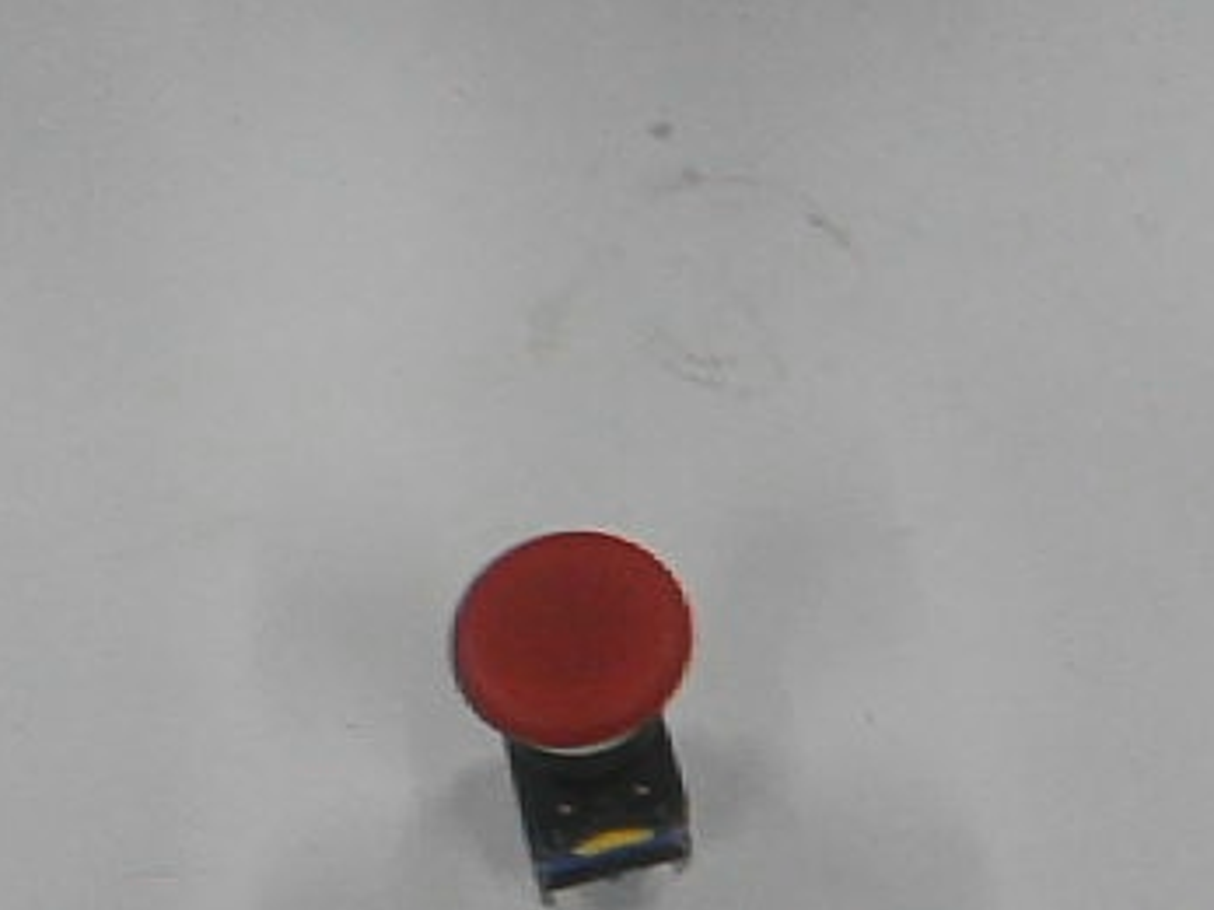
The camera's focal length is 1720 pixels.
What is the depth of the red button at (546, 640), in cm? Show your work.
True size: about 3.7 cm
Edge pixels: (453, 640), (690, 640)
Apparent size = 690 - 453 = 237 px
Distance = focal length * true size / apparent size = 1720 * 3.7 / 237 = 26.9 cm
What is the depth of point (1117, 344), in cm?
39.4
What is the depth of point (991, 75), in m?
0.432
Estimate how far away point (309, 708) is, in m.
0.350
